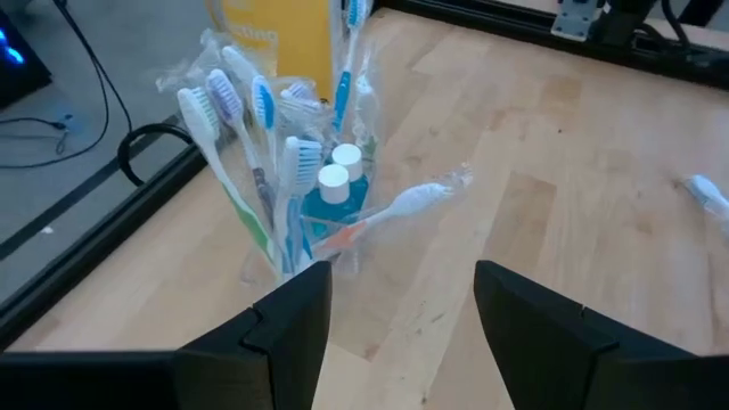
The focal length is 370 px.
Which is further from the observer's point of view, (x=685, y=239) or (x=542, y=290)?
(x=685, y=239)

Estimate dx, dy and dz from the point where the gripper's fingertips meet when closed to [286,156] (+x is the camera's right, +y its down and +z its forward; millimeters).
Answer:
(-50, -45, 71)

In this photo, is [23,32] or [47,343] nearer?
[47,343]

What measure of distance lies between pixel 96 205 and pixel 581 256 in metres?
1.656

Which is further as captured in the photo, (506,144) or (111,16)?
(111,16)

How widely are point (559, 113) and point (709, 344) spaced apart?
0.284 meters

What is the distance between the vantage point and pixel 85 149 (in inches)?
63.12

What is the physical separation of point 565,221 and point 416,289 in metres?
0.167

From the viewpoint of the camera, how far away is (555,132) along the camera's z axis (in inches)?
17.08

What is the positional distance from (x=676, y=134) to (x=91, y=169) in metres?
1.883

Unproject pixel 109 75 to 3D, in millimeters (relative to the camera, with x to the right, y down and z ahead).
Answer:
(-1360, -703, 1927)

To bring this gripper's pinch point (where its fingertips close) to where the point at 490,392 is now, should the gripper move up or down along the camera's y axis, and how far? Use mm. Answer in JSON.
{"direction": "down", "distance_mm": 113}

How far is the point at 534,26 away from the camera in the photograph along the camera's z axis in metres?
0.553

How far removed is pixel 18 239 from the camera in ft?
4.351

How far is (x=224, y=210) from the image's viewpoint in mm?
361

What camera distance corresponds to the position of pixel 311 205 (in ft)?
0.933

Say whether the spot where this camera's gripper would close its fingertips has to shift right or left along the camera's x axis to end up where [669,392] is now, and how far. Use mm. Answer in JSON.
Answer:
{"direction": "right", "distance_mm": 27}

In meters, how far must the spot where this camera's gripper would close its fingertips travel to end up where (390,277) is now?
0.213

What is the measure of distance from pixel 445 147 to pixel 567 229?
0.152m

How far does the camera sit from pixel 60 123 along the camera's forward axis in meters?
1.706

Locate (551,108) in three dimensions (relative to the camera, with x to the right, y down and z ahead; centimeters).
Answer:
(23.3, -12.6, 46.2)

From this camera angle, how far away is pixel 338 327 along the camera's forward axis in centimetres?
29.2

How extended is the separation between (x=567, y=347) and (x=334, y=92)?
32.7 centimetres

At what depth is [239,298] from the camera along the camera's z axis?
12.03 inches

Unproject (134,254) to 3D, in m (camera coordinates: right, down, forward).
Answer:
(-0.210, 0.041, 0.330)

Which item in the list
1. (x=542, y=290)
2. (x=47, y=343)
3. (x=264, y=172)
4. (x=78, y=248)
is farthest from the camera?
(x=78, y=248)

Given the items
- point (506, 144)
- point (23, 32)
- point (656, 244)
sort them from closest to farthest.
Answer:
point (656, 244), point (506, 144), point (23, 32)
